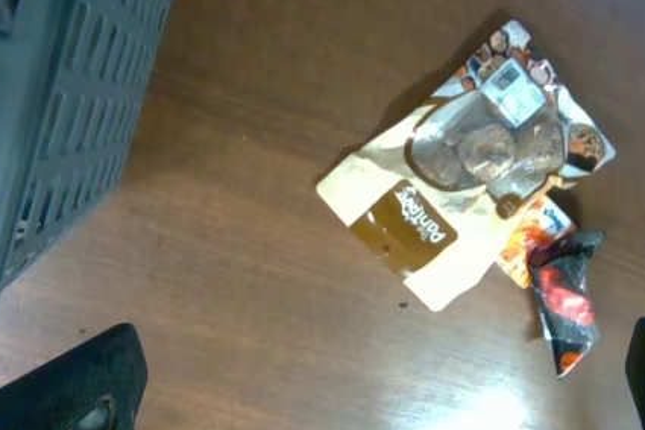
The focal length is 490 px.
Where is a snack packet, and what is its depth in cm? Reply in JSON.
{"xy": [430, 193], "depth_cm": 41.8}
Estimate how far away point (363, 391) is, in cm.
45.3
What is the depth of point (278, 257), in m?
0.43
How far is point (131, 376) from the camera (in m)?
0.09
